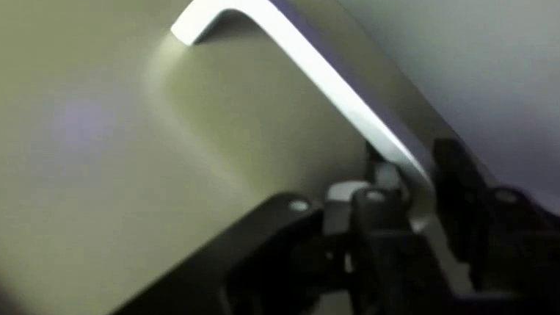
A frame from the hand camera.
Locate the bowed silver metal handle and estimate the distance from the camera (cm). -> x=315, y=66, 15.1 cm
